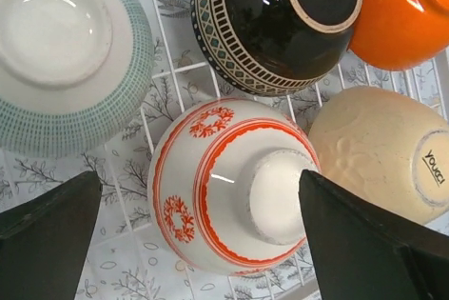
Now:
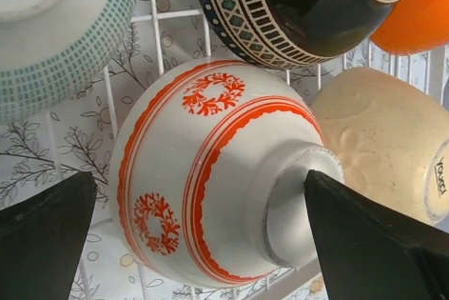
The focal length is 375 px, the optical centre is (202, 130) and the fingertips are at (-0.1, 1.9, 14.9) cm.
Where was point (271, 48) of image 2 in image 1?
[259, 79]
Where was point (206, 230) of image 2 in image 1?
[211, 218]
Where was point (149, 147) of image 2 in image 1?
[169, 164]
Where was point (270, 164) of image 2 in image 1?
[250, 165]
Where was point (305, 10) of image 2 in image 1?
[283, 48]
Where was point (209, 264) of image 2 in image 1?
[220, 247]
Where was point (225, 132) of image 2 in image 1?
[218, 147]
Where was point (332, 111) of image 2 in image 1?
[329, 125]
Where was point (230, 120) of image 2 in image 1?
[222, 138]
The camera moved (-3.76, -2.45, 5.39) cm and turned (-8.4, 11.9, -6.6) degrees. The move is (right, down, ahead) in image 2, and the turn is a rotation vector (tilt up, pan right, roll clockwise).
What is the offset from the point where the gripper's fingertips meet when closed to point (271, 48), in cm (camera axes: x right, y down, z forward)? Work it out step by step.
Match in image 1: (259, 79)
Lens distortion: small
With the camera's turn undone = (259, 79) rotated by (8.4, -11.9, 6.6) degrees = (190, 25)
Shift in x = 190 − 271 = -81 px
Pixels from centre = 190 − 202 = -12 px
Depth = (focal length × move right − pixels from centre × move ahead) / shift = (375 × (-3.76) − (-12) × 5.39) / (-81) = (-1410 − (-64.68)) / (-81) = -1345.32 / (-81) = 16.6 cm
Right of the camera = (x − centre x) × depth / focal length = (271 − 202) × 16.6 / 375 = 3.1 cm
Down from the camera = (y − centre y) × depth / focal length = (48 − 130) × 16.6 / 375 = -3.6 cm
From the fingertips = (right, down, depth) − fingertips = (3.1, -3.6, 16.6) − (-0.1, 1.9, 14.9) = (3.2, -5.5, 1.7) cm
Would closing now pinch that exact spot? no
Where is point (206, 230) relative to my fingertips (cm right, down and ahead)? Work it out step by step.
Match in image 1: (211, 218)
Lens distortion: small
With the camera's turn undone = (211, 218) rotated by (8.4, -11.9, 6.6) degrees = (126, 159)
Shift in x = 126 − 206 = -80 px
Pixels from centre = 126 − 202 = -76 px
Depth = (focal length × move right − pixels from centre × move ahead) / shift = (375 × (-3.76) − (-76) × 5.39) / (-80) = (-1410 − (-409.64)) / (-80) = -1000.36 / (-80) = 12.5 cm
Right of the camera = (x − centre x) × depth / focal length = (206 − 202) × 12.5 / 375 = 0.1 cm
Down from the camera = (y − centre y) × depth / focal length = (230 − 130) × 12.5 / 375 = 3.3 cm
From the fingertips = (right, down, depth) − fingertips = (0.1, 3.3, 12.5) − (-0.1, 1.9, 14.9) = (0.2, 1.4, -2.4) cm
Would closing now pinch that exact spot? maybe
